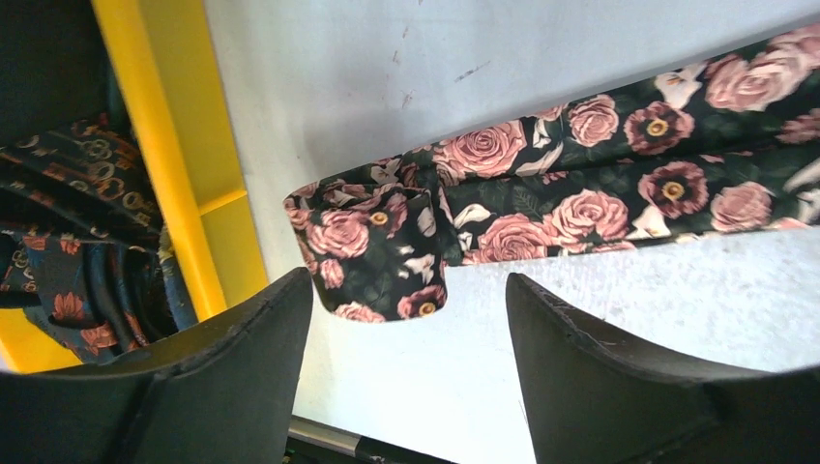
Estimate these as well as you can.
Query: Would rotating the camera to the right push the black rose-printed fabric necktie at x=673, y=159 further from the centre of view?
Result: no
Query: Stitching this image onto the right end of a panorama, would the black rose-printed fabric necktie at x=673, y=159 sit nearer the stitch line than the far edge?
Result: no
